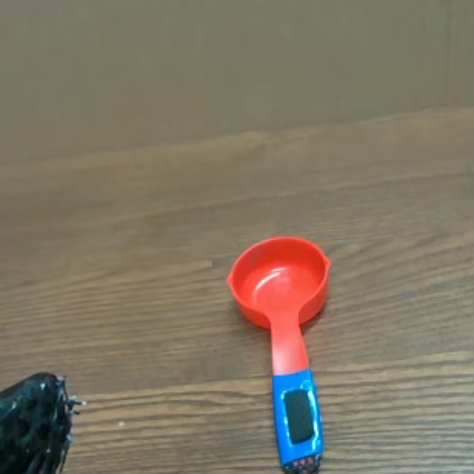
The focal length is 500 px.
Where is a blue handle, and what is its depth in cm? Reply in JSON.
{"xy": [296, 391], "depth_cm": 25.8}
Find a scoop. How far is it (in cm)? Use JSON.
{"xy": [277, 277], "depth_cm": 34.0}
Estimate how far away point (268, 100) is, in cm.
57.8
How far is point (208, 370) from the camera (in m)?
0.301
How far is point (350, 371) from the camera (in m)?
0.287
